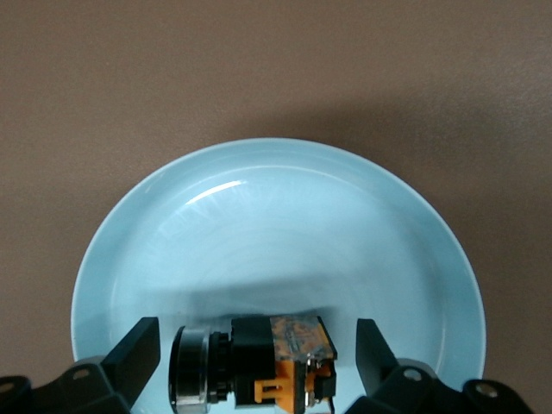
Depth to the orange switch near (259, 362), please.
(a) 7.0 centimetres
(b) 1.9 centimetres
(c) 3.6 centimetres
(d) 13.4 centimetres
(d)
